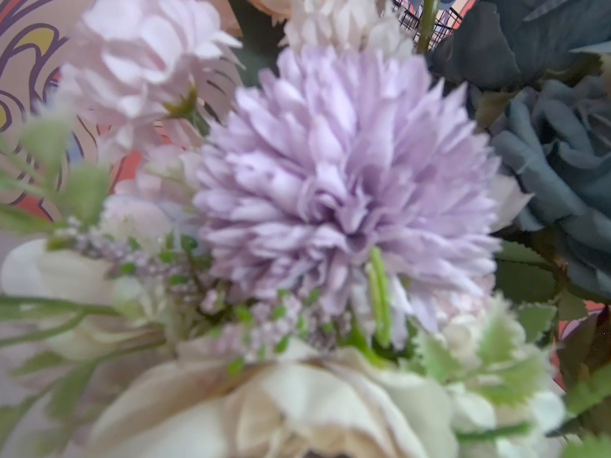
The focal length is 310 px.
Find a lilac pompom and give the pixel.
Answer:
[339, 174]

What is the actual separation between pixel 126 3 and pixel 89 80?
2.5 centimetres

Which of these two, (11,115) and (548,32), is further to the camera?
(11,115)

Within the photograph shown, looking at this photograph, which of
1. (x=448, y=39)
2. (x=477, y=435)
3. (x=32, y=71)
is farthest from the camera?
(x=32, y=71)

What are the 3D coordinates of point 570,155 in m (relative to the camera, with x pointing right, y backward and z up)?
(0.095, -0.101, 0.025)

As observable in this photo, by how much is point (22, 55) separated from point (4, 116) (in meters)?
0.077

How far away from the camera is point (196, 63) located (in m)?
0.106

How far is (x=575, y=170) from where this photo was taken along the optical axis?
0.327 ft

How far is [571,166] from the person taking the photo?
10.1 cm

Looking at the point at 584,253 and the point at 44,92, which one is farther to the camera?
the point at 44,92

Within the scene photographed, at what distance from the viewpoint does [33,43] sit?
0.424 m

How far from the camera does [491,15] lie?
12.6 cm

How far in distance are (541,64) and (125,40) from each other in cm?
15.5

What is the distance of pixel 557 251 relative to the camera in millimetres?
114

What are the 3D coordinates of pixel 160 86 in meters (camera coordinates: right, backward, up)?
(-0.043, -0.102, 0.041)

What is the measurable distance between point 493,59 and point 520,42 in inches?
0.46

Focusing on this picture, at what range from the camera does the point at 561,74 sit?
11.9 cm

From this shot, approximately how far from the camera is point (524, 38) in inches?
4.77
